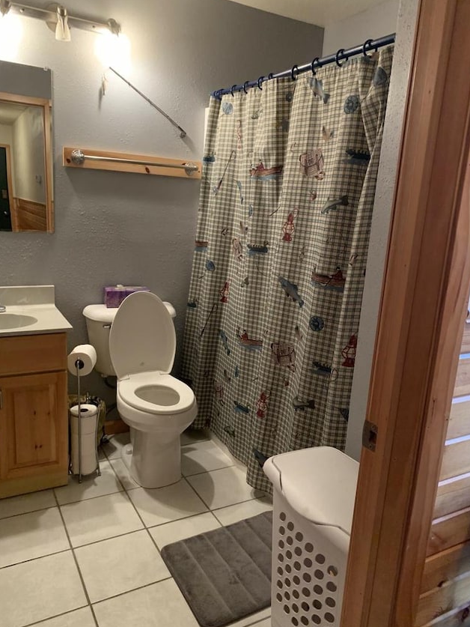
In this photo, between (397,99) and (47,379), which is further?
(47,379)

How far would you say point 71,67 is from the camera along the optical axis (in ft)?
7.89

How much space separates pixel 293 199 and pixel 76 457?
1656mm

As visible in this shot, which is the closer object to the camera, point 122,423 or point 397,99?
point 397,99

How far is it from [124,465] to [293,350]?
1.16 meters

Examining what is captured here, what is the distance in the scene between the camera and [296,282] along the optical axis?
7.10 feet

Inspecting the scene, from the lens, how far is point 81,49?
241 cm

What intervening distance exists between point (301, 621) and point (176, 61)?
268 cm

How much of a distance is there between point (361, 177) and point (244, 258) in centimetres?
83

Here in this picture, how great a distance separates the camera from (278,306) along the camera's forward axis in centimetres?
222

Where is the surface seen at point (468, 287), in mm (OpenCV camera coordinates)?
(437, -49, 895)

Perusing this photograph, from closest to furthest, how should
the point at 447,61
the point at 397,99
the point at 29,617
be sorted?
the point at 447,61, the point at 397,99, the point at 29,617

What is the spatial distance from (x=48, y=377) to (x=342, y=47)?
8.05 feet

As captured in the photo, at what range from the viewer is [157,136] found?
270cm

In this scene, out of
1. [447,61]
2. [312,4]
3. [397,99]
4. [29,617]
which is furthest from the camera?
[312,4]

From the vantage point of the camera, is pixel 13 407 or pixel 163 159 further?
pixel 163 159

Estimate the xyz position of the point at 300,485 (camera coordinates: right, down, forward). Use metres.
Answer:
(0.19, 0.51, 1.42)

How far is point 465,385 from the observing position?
1033 mm

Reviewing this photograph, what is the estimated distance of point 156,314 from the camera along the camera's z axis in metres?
2.65

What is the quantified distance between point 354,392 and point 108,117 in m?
1.96

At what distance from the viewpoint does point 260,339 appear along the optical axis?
2449mm

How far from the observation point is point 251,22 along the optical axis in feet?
9.07

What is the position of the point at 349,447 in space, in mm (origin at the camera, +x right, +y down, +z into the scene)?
(395, 464, 1649)
